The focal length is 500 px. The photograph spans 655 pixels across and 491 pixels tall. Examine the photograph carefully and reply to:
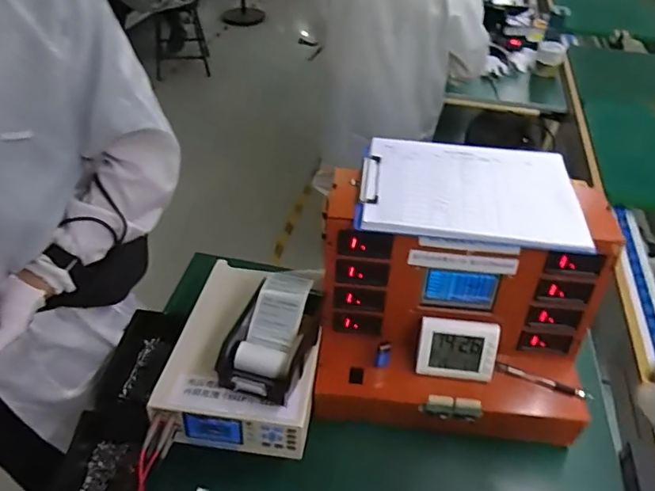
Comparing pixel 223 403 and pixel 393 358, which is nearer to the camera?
pixel 223 403

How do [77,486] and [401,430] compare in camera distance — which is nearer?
[77,486]

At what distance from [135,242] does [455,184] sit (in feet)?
1.593

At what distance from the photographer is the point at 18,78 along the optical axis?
553mm

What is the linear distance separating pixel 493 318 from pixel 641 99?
1424 millimetres

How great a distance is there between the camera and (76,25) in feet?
1.881

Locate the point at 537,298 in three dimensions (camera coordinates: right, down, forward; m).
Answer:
(0.308, 0.079, 0.733)

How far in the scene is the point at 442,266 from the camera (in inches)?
28.34

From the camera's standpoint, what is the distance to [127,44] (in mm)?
644

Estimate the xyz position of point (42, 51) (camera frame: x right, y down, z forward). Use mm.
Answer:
(-315, -215, 551)

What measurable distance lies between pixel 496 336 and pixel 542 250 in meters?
0.143

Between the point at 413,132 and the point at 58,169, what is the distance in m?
1.127

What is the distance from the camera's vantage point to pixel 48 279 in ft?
2.130

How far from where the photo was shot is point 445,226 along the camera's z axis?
66.3cm

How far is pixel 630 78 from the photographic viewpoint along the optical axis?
6.090ft

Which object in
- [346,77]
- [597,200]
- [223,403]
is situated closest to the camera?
[223,403]

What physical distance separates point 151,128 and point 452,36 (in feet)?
3.171

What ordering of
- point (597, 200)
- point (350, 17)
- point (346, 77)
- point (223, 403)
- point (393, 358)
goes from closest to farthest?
1. point (223, 403)
2. point (393, 358)
3. point (597, 200)
4. point (350, 17)
5. point (346, 77)

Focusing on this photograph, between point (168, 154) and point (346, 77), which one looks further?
point (346, 77)

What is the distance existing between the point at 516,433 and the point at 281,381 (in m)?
0.402

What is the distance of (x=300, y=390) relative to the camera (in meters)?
0.701

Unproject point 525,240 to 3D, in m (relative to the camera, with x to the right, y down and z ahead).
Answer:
(0.262, -0.007, 0.659)

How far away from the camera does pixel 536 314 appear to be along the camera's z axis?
0.752 metres
